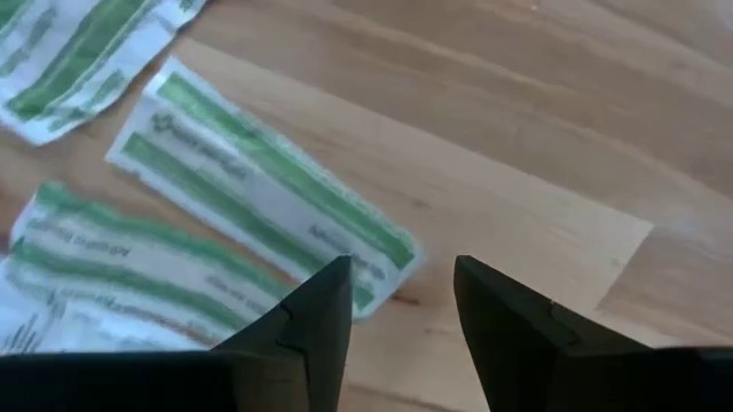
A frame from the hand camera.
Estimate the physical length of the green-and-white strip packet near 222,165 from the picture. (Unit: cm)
9.2
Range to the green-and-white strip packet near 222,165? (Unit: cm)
10.6
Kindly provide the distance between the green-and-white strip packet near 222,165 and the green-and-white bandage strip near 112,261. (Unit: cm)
4.9
